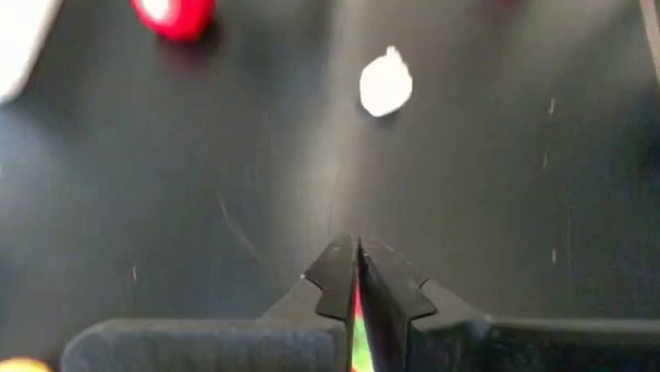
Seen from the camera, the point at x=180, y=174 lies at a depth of 27.6 centimeters.
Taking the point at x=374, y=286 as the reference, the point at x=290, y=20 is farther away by 25.1 centimeters.
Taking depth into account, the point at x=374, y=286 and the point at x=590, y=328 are 4.9 centimeters apart.
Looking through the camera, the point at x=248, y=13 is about 32.9 centimeters away.
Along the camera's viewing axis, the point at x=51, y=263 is 24.7 centimeters out.
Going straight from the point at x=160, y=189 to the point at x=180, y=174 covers 1.9 centimeters.
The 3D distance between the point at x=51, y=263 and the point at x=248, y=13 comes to 26.2 centimeters.
